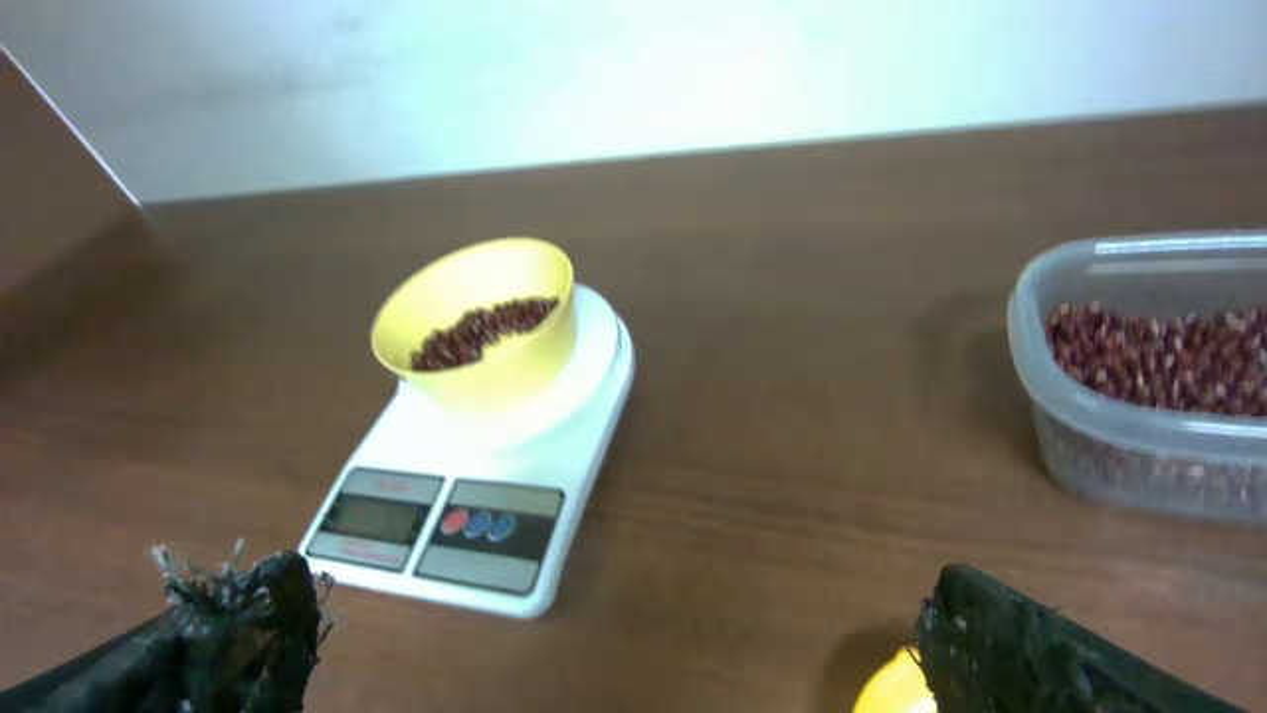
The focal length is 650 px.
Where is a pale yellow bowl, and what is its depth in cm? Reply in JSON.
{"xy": [511, 268], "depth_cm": 41.1}
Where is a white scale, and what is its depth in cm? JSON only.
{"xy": [446, 521], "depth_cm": 33.5}
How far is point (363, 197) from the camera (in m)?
0.76
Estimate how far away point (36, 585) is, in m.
0.40
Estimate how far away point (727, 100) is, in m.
0.59
